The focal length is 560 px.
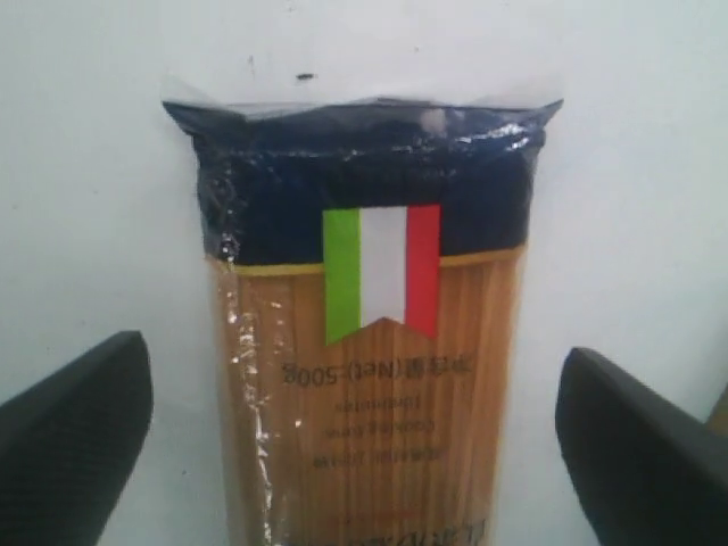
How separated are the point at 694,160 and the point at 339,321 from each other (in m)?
0.122

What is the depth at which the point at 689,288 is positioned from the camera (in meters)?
0.190

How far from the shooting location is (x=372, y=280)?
145mm

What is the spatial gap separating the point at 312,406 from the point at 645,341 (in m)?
0.118

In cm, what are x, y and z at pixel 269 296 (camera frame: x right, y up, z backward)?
(-2.4, -1.2, -14.3)

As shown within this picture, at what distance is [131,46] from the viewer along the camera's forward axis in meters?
0.140

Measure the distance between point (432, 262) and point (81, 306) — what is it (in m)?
0.097

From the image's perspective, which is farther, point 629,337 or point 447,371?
point 629,337

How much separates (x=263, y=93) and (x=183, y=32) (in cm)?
2.4

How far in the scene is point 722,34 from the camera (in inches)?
6.50

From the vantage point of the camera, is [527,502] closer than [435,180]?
No

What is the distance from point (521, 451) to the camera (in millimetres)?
198

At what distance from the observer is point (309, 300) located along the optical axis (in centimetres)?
14.4

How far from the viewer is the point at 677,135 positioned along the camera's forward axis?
17.2 centimetres

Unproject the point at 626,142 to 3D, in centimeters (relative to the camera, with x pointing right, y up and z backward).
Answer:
(7.9, 3.2, -17.0)

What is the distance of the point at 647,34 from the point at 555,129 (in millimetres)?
36

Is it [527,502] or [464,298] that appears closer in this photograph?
[464,298]

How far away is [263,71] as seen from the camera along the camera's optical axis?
5.77 inches

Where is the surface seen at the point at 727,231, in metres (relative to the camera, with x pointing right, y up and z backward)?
(0.119, 0.006, -0.185)

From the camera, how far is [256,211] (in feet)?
0.449

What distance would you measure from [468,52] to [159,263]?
0.103 metres
